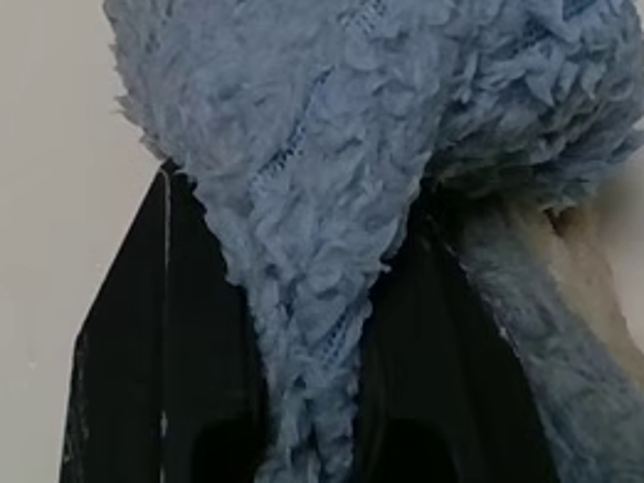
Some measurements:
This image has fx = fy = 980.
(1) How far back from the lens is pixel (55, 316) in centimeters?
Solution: 12.5 centimetres.
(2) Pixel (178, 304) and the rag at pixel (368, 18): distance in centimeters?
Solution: 3.1 centimetres.
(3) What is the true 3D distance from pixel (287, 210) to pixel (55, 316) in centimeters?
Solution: 5.0 centimetres.
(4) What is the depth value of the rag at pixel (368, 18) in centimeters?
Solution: 8.9 centimetres.
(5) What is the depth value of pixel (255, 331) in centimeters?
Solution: 8.7 centimetres.
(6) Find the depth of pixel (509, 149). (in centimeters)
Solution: 10.4 centimetres.
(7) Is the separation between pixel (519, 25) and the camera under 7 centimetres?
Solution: No.
